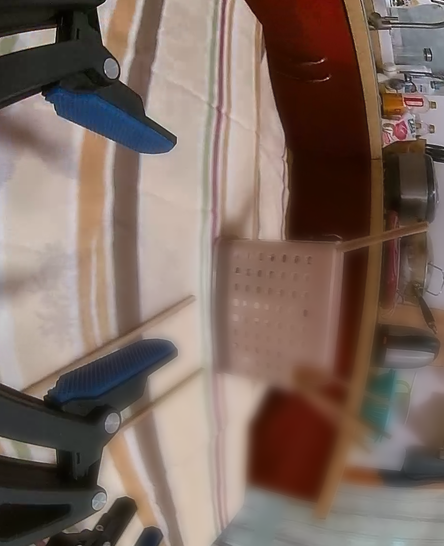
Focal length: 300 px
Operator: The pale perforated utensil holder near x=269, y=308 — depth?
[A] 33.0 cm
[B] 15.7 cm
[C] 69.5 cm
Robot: A
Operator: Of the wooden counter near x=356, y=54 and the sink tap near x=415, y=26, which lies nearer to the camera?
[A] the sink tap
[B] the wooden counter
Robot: B
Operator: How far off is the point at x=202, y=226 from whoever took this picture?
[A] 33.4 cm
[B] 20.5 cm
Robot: A
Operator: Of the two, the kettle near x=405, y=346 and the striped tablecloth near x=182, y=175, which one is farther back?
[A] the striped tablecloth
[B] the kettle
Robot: B
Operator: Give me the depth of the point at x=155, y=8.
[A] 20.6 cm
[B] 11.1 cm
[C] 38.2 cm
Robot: A
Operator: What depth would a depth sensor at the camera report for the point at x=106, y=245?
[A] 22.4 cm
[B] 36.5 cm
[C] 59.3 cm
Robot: A
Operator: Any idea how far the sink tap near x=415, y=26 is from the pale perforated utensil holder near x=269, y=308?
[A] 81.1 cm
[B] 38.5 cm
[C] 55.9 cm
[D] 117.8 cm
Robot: D
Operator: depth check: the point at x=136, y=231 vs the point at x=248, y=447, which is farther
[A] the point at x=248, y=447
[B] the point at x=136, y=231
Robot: A
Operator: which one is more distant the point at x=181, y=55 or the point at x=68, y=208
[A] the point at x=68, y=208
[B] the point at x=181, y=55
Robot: B
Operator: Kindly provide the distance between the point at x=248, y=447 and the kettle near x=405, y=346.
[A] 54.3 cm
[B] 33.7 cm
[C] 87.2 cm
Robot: A
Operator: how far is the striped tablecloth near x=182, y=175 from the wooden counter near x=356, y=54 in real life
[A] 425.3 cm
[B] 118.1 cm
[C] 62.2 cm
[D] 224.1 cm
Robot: C
